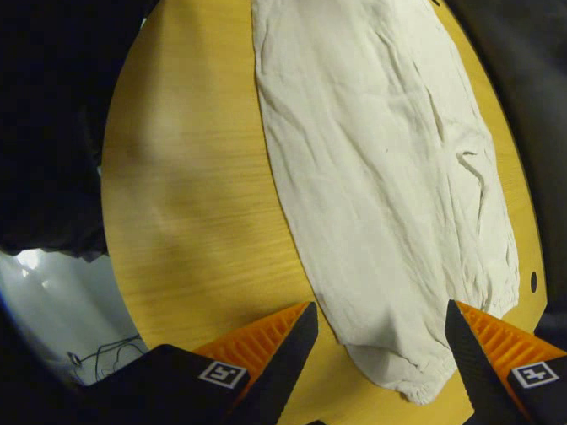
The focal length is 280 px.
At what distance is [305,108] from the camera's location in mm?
181

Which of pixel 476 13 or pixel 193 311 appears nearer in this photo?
pixel 193 311

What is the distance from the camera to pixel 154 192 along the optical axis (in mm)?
136

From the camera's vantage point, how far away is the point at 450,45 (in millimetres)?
375

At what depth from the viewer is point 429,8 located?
402mm

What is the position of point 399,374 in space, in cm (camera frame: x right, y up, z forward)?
(7.7, -15.4, 16.9)

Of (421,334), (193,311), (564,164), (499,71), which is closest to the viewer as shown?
(193,311)

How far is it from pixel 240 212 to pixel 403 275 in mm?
136

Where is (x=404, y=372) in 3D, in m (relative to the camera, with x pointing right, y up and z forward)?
(0.083, -0.154, 0.171)

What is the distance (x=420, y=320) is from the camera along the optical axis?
18.9 centimetres

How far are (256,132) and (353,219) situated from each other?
0.308 ft

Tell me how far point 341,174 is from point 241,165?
0.072 metres

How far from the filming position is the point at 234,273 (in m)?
0.147

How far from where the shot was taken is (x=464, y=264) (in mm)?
220

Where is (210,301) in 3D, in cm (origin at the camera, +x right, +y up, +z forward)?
(-4.4, -5.4, 13.8)

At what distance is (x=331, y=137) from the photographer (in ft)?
0.613

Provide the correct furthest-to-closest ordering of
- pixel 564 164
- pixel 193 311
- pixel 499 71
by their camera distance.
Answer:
1. pixel 499 71
2. pixel 564 164
3. pixel 193 311

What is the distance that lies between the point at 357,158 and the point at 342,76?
8.8 cm

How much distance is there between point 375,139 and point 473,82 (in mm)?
459

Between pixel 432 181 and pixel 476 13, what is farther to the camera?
pixel 476 13

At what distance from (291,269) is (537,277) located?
2.074 ft

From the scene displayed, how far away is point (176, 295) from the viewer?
13.2cm

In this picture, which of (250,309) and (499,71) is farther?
(499,71)
